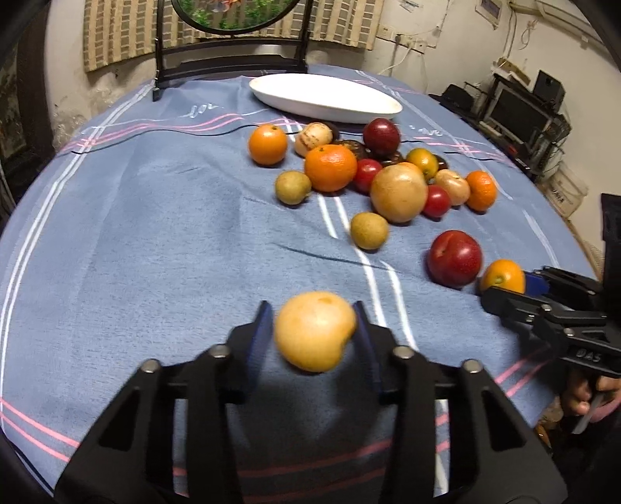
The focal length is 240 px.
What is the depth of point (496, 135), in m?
0.88
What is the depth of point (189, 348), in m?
0.10
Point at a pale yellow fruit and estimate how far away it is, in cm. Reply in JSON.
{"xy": [314, 331], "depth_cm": 9.6}
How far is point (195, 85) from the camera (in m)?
0.38
